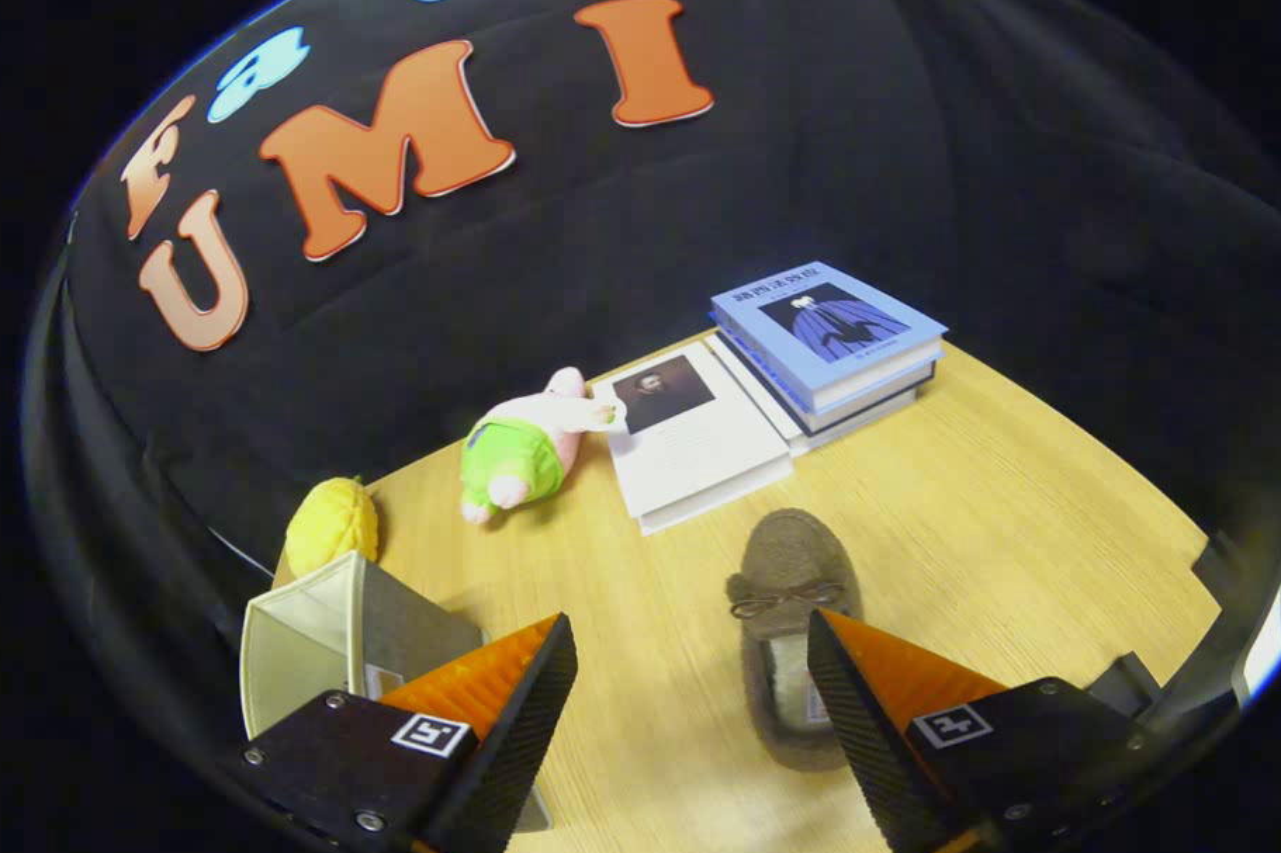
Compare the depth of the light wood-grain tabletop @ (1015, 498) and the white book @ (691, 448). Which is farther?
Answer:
The white book sits farther back.
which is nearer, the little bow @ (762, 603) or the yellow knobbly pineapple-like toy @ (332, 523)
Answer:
The little bow is closer.
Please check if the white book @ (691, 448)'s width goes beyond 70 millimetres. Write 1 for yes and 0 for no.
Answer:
1
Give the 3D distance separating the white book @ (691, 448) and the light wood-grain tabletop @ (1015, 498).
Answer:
About 315 millimetres, straight-line.
